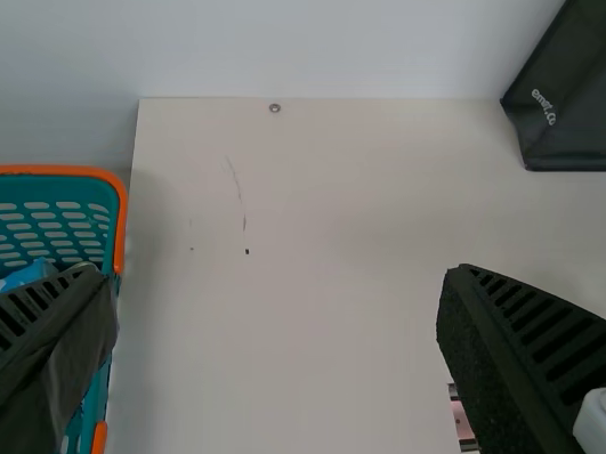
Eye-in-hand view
The scene depth at the point at <268, 26> is 49.8 centimetres.
The depth of the point at <412, 413> is 40.3 centimetres.
Depth comparison of the point at <164, 17> and the point at <460, 106>: the farther is the point at <460, 106>.
